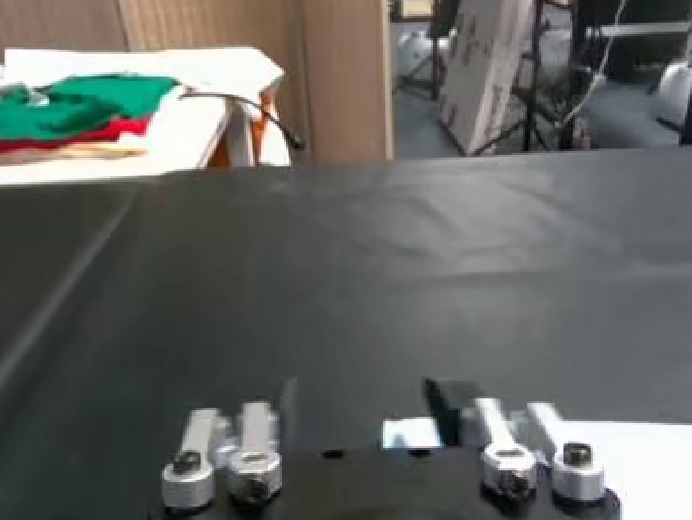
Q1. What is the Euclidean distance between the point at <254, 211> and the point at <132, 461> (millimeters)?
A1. 236 millimeters

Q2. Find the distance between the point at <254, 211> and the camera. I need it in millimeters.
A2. 456 millimeters

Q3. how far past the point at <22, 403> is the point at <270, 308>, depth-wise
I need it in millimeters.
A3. 56 millimeters

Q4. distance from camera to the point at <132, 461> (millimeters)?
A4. 257 millimeters

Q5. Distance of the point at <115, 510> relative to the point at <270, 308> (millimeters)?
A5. 141 millimeters

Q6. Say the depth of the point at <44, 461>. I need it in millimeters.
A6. 259 millimeters

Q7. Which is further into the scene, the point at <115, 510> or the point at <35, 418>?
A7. The point at <35, 418>

